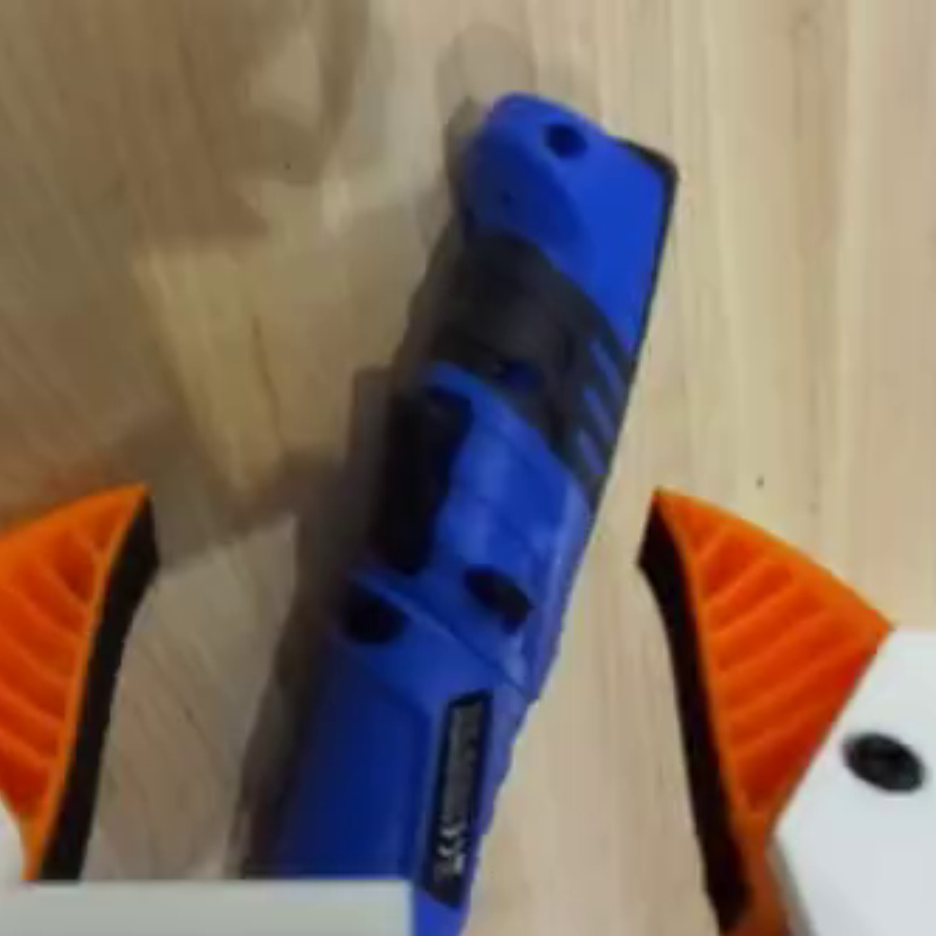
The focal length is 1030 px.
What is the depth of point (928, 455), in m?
0.325
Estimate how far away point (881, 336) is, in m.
0.293
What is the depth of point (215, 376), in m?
0.196
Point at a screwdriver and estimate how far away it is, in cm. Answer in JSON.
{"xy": [486, 537], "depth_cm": 20.7}
